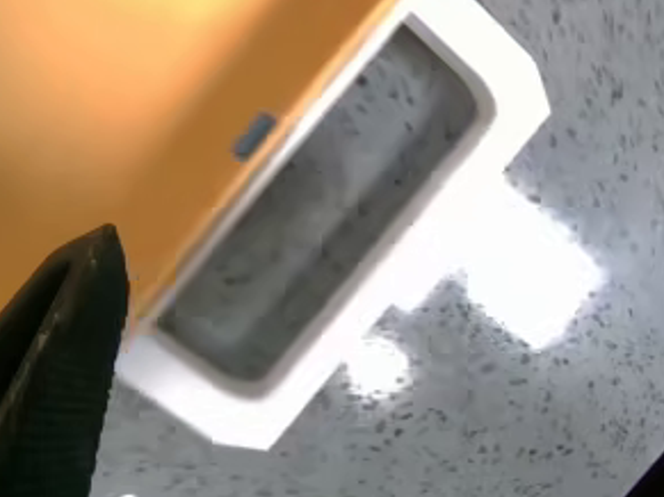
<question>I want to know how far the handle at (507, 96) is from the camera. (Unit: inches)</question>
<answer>Around 8.5 in.</answer>
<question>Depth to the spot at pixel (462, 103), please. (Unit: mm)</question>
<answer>Around 247 mm.</answer>
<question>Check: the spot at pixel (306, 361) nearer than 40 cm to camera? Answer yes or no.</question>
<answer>Yes.</answer>
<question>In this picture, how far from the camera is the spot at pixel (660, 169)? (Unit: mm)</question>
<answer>Around 259 mm.</answer>
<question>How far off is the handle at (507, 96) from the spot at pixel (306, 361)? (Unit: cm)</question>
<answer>Around 9.7 cm.</answer>
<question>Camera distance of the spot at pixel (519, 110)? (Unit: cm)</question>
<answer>Around 21.6 cm.</answer>
